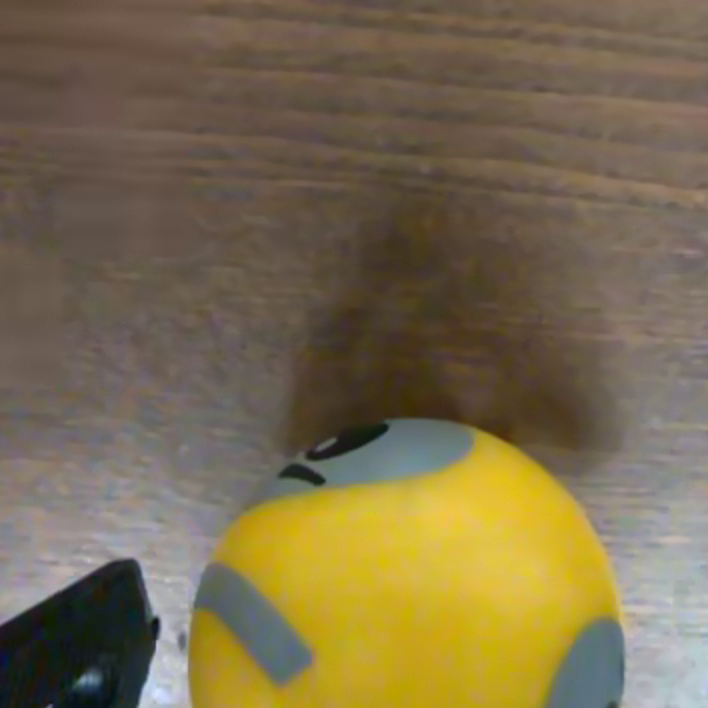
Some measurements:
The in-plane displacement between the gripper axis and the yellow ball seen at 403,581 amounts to 0 cm to the left and 2 cm up.
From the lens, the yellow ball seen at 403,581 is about 7 cm away.
